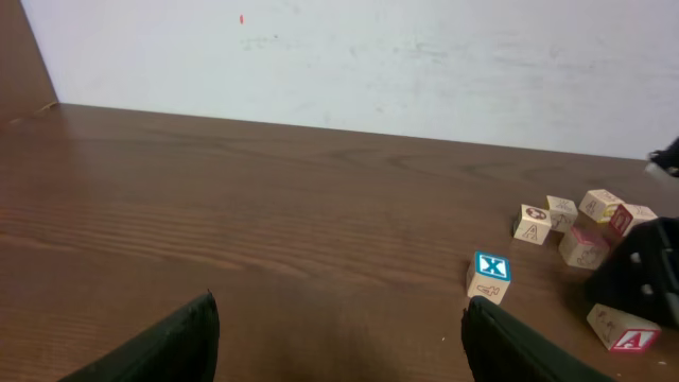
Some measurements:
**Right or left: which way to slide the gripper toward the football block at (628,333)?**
Right

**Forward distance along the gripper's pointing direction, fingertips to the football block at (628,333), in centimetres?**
11.8 cm

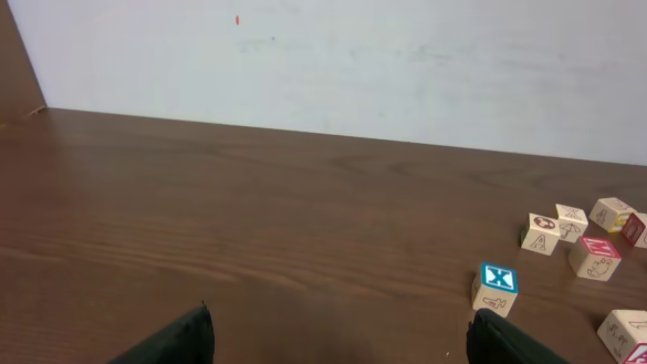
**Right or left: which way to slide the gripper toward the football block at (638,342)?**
Right

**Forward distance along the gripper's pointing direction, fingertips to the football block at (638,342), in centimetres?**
11.7 cm

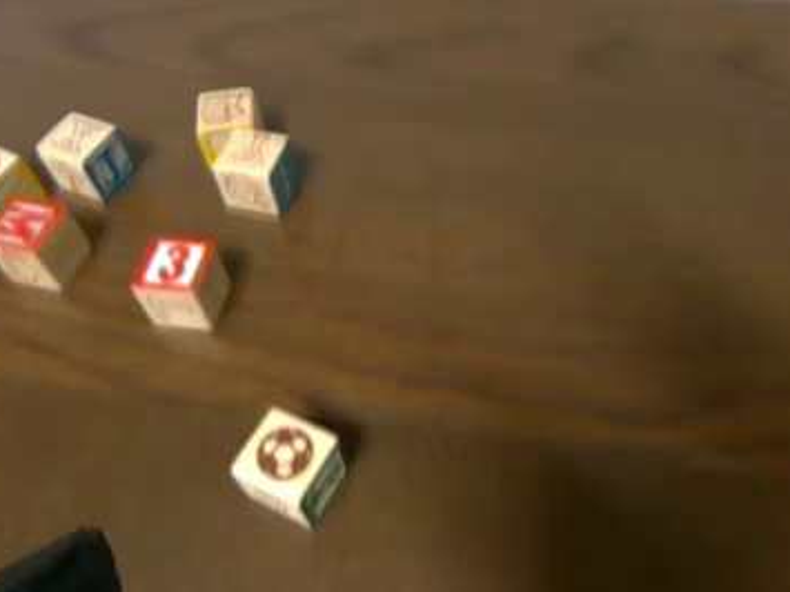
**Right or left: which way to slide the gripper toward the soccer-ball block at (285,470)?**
Left

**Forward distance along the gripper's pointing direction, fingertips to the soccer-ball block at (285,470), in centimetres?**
14.7 cm

